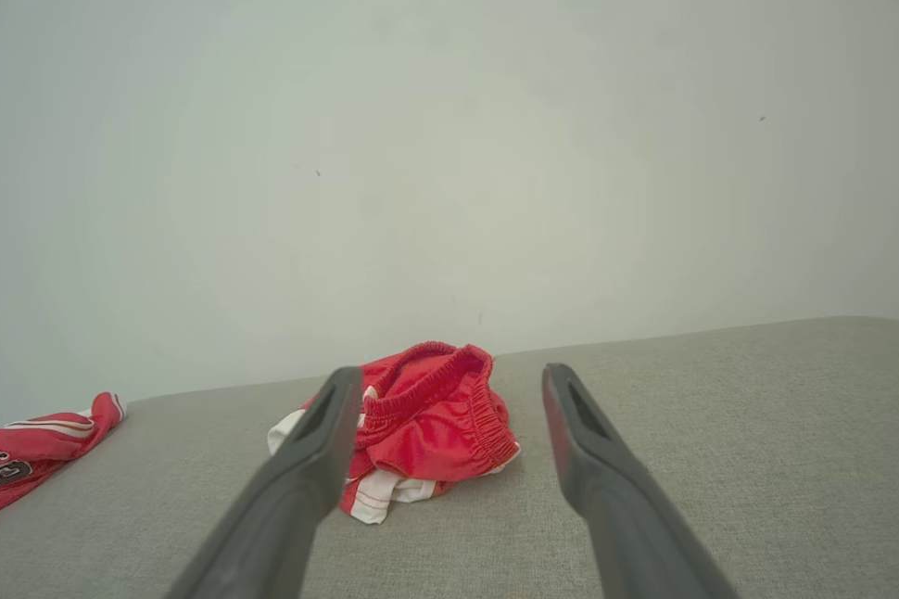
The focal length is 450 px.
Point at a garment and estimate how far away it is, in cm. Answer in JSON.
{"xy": [436, 441], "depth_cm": 30.2}
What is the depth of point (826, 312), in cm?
59.2
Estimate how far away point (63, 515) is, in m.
0.39
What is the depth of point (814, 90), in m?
0.50
